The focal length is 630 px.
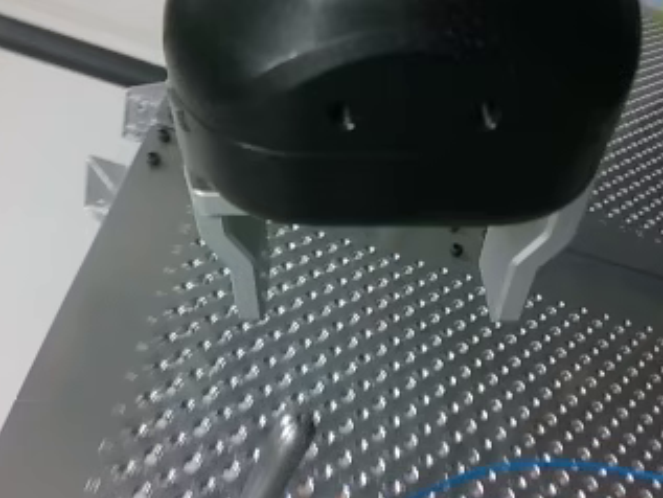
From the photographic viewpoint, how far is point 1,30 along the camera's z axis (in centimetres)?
56.6

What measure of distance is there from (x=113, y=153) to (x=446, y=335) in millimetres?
290

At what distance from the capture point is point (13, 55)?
547 millimetres

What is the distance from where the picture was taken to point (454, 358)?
16.81 inches

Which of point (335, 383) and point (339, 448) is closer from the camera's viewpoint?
point (339, 448)

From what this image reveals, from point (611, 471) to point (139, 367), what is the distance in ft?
0.977

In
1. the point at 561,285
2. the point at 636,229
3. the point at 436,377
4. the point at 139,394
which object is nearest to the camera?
the point at 139,394

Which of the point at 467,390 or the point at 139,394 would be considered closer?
the point at 139,394

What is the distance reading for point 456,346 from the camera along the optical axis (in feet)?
1.432

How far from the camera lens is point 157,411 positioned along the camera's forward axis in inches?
13.21

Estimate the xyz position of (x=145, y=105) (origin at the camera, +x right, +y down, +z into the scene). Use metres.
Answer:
(-0.153, -0.118, 0.530)

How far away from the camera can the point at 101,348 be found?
0.351 m

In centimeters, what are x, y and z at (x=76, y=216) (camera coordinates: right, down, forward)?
(-17.4, -2.2, 43.7)

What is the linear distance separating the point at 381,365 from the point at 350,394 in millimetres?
32

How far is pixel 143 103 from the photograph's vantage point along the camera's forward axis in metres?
0.532

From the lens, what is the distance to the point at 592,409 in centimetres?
43.3

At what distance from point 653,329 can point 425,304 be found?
205mm

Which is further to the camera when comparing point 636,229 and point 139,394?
point 636,229

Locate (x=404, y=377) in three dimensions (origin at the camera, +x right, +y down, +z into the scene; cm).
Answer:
(4.7, 8.2, 40.2)

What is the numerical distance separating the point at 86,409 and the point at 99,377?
0.020 meters

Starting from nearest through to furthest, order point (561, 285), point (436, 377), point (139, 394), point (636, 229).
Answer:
point (139, 394)
point (436, 377)
point (561, 285)
point (636, 229)

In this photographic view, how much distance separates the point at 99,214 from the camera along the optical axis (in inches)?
17.46

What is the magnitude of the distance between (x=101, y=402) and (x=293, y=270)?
0.156m
